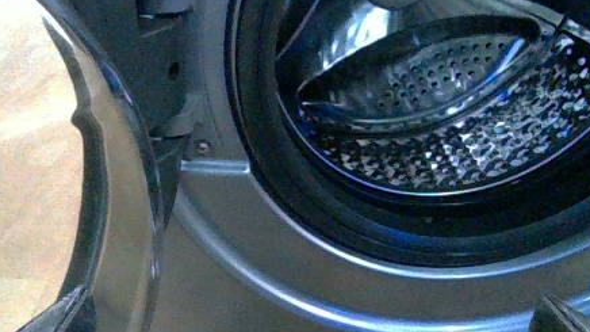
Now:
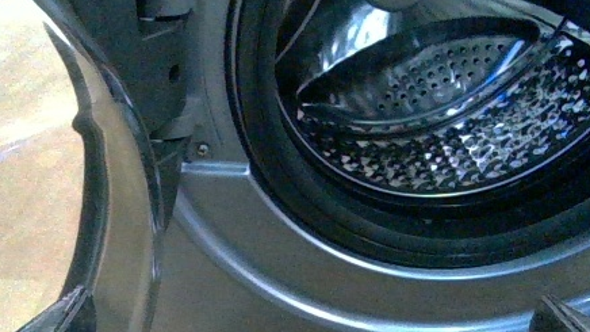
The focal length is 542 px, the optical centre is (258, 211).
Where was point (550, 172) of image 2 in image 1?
[550, 171]
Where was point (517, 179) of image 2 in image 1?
[518, 177]
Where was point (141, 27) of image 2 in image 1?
[140, 24]
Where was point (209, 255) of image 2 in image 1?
[208, 254]
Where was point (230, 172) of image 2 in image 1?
[230, 170]
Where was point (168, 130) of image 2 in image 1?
[168, 128]
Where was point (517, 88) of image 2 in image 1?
[518, 87]
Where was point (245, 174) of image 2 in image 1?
[245, 172]
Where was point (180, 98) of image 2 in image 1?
[180, 95]
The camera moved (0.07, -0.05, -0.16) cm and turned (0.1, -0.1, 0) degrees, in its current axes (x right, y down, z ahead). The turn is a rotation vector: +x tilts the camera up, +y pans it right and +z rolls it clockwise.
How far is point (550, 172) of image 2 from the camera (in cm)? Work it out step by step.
Same point in image 1: (550, 171)
Lens distortion: small
Corrected for the turn = (550, 171) rotated by (-0.1, 0.1, 0) degrees = (551, 172)
Disparity in x = 551 − 550 = 1 px, too small to triangulate
Depth by eye ≈ 52.1 cm
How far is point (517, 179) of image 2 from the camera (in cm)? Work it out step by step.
Same point in image 1: (518, 177)
Lens distortion: small
Corrected for the turn = (518, 177) rotated by (-0.1, 0.1, 0) degrees = (519, 178)
Disparity in x = 519 − 517 = 2 px, too small to triangulate
Depth by eye ≈ 53.6 cm
